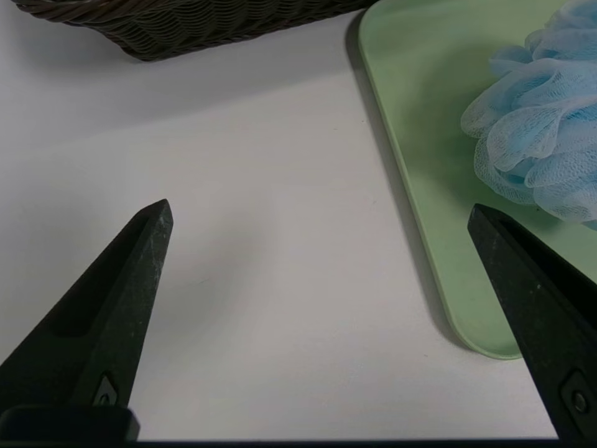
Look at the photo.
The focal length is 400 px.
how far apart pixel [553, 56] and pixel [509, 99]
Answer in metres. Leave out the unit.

0.029

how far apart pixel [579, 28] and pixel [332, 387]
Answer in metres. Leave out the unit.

0.248

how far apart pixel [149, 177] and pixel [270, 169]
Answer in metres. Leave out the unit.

0.086

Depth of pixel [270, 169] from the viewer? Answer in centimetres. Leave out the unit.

28.5

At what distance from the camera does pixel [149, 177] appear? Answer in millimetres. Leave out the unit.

281

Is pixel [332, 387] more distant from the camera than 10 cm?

Yes.

